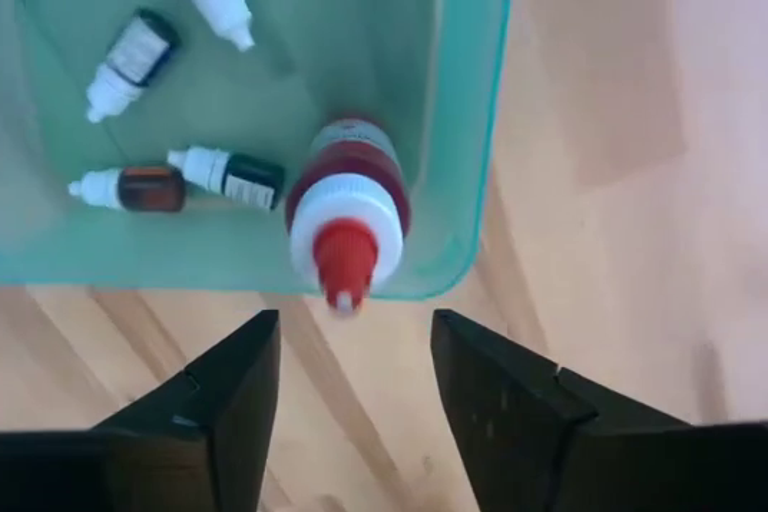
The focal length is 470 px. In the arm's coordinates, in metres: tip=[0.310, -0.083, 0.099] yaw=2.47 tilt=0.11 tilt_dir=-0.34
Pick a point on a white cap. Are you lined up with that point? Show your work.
White cap: at (92, 188)
Where the gripper would land: (372, 207)
Error right in the image ≈ -0.119 m
Error up in the image ≈ 0.011 m
Image right, in the arm's axes = (cos(yaw), sin(yaw)) = (cos(2.47), sin(2.47)) = (-0.783, 0.622)
Image up, in the arm's axes = (-sin(yaw), cos(yaw)) = (-0.622, -0.783)
Move = error right × image right + error up × image up = -0.119 × (-0.783, 0.622) + 0.011 × (-0.622, -0.783) = (0.086, -0.083) m
Goal = tip + move = (0.310, -0.083) + (0.086, -0.083) = (0.396, -0.166) m
Distance to move = √(0.086² + (-0.083)²) = 0.120 m
Lined up (within 0.02 m)? 0.120 ≥ 0.02, so no
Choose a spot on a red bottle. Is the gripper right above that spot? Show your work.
Red bottle: at (367, 205)
Where the gripper would land: (372, 207)
Error right in the image ≈ -0.002 m
Error up in the image ≈ 0.027 m
Image right, in the arm's axes = (cos(yaw), sin(yaw)) = (cos(2.47), sin(2.47)) = (-0.783, 0.622)
Image up, in the arm's axes = (-sin(yaw), cos(yaw)) = (-0.622, -0.783)
Move = error right × image right + error up × image up = -0.002 × (-0.783, 0.622) + 0.027 × (-0.622, -0.783) = (-0.015, -0.022) m
Goal = tip + move = (0.310, -0.083) + (-0.015, -0.022) = (0.295, -0.105) m
Distance to move = √((-0.015)² + (-0.022)²) = 0.027 m
Lined up (within 0.02 m)? 0.027 ≥ 0.02, so no
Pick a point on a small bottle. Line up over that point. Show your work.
Small bottle: at (146, 43)
Where the gripper would land: (372, 207)
Error right in the image ≈ -0.084 m
Error up in the image ≈ 0.066 m
Image right, in the arm's axes = (cos(yaw), sin(yaw)) = (cos(2.47), sin(2.47)) = (-0.783, 0.622)
Image up, in the arm's axes = (-sin(yaw), cos(yaw)) = (-0.622, -0.783)
Move = error right × image right + error up × image up = -0.084 × (-0.783, 0.622) + 0.066 × (-0.622, -0.783) = (0.025, -0.104) m
Goal = tip + move = (0.310, -0.083) + (0.025, -0.104) = (0.335, -0.187) m
Distance to move = √(0.025² + (-0.104)²) = 0.107 m
Lined up already (within 0.02 m)? 0.107 ≥ 0.02, so no
